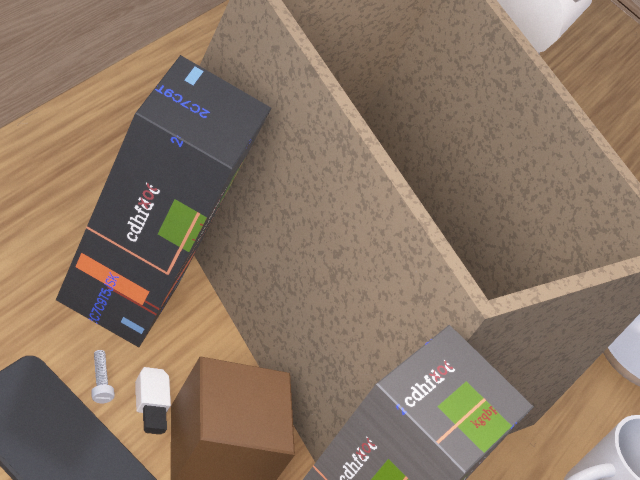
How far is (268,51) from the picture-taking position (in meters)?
0.91

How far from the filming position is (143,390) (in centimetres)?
91.4

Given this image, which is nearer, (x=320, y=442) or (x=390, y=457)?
(x=390, y=457)

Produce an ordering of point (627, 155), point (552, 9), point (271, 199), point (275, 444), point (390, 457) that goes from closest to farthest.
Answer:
point (390, 457)
point (275, 444)
point (271, 199)
point (552, 9)
point (627, 155)

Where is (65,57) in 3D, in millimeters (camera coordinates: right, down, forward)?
(-451, -323, 2385)

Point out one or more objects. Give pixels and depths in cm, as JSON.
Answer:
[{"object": "box", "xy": [160, 198], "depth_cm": 85.3}, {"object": "bolt", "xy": [102, 385], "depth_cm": 90.2}]

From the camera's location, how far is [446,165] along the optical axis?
3.496 feet

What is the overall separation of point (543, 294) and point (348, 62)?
1.026ft

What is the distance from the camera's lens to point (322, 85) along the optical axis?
34.07 inches

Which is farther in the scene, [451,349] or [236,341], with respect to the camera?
[236,341]

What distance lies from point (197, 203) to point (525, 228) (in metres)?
0.28

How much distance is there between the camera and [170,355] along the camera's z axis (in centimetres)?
95.9

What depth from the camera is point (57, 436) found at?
2.860ft

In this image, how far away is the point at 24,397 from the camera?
0.88 m

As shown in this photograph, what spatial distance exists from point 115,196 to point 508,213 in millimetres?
316

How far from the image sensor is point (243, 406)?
0.88m

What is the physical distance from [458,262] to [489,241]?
241 mm

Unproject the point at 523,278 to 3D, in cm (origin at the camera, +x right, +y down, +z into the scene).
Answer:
(15.4, 2.9, 102.1)
